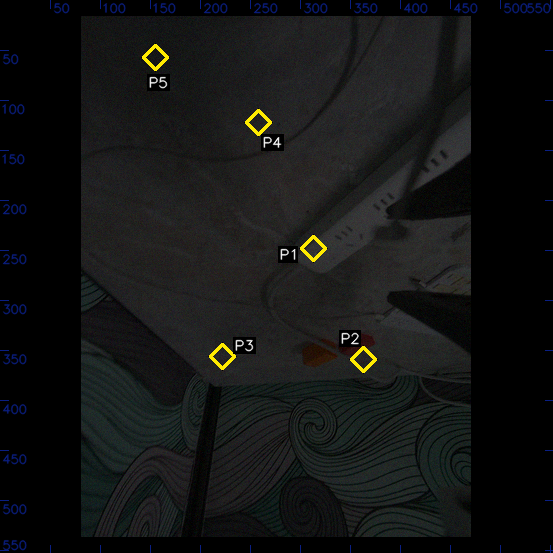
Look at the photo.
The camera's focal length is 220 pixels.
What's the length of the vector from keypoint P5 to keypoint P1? approx. 17.9 cm
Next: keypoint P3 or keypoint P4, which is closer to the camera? keypoint P4
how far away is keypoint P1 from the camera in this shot approx. 22.1 cm
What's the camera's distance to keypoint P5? approx. 12.7 cm
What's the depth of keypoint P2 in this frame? approx. 49.5 cm
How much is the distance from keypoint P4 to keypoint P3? approx. 42.1 cm
